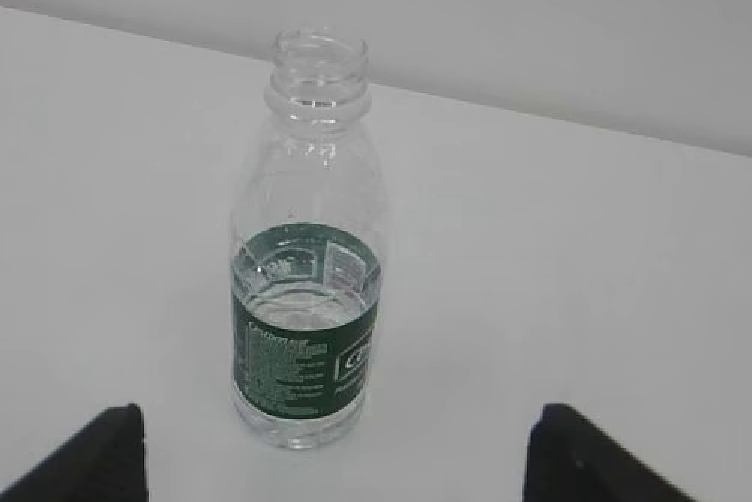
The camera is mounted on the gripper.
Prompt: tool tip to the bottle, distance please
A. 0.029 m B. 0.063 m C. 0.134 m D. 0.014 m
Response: C. 0.134 m

